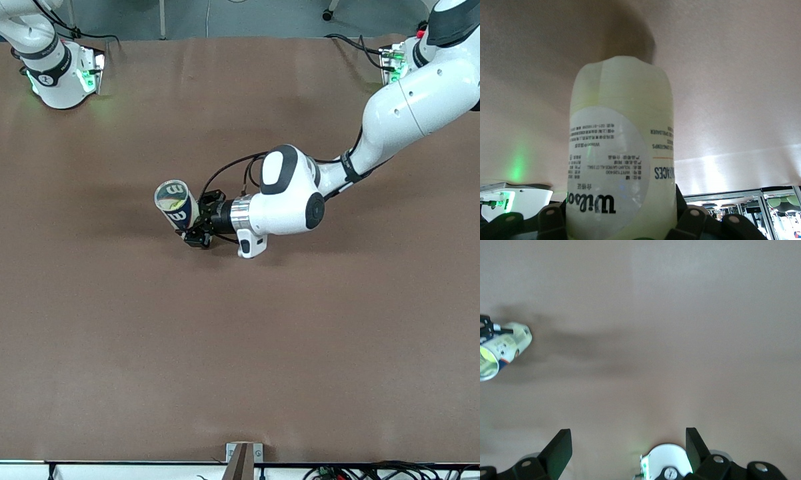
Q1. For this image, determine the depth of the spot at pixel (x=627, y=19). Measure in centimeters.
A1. 12.7

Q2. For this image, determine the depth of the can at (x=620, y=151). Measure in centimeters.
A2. 10.2

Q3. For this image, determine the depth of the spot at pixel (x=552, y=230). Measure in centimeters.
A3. 8.9

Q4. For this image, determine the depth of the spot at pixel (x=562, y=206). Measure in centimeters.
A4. 12.0

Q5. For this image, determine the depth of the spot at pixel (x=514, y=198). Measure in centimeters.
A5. 55.1

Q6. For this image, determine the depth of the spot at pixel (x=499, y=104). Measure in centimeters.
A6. 20.3

